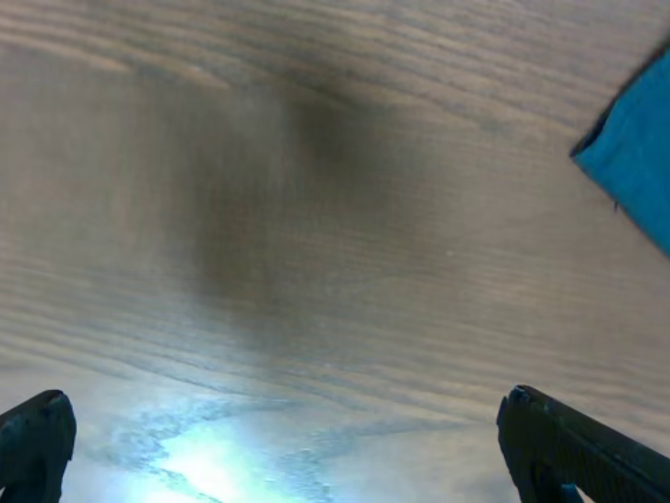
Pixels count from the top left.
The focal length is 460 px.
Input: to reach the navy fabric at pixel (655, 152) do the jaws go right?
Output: Yes.
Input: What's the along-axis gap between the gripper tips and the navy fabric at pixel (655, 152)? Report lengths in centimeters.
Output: 22.3 cm ahead.
